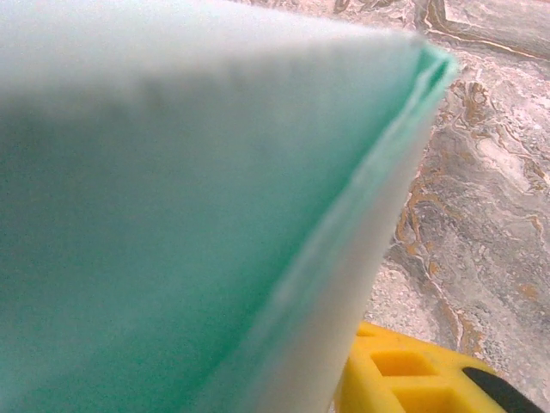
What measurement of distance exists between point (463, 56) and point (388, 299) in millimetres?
172

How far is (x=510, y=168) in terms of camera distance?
0.200m

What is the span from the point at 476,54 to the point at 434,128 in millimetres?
63

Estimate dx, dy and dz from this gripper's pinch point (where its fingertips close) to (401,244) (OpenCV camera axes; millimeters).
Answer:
(73, -13, 105)

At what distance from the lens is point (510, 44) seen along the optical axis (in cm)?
22.3

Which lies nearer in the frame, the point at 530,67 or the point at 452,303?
the point at 452,303

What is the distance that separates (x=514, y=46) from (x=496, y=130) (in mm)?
65

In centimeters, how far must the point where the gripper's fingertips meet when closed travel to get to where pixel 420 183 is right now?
15.2

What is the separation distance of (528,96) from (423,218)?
0.347 ft

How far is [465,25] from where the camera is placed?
234 millimetres

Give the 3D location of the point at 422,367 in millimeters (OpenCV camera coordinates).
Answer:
(29, 32, 67)

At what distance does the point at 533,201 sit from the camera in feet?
0.630

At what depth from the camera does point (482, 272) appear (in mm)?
186

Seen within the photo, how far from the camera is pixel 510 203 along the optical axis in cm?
19.4

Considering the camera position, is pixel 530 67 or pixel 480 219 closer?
pixel 480 219

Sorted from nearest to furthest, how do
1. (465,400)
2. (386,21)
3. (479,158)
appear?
(465,400), (479,158), (386,21)

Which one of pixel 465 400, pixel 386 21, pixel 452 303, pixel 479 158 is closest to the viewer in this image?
pixel 465 400

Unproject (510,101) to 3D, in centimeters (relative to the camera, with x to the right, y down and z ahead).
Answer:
(14.9, -6.7, 21.1)

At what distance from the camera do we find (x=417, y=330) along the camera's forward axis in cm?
18.4

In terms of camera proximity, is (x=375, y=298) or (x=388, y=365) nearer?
(x=388, y=365)

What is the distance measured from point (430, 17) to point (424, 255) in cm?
17.3

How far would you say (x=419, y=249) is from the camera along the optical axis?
0.196 metres

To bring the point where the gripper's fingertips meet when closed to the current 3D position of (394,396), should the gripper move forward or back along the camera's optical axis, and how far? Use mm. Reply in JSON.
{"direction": "back", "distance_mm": 37}

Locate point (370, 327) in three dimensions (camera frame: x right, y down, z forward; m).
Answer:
(0.023, 0.030, 0.083)

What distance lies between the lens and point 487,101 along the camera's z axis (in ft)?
0.703

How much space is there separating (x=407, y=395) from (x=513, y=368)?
0.516 feet
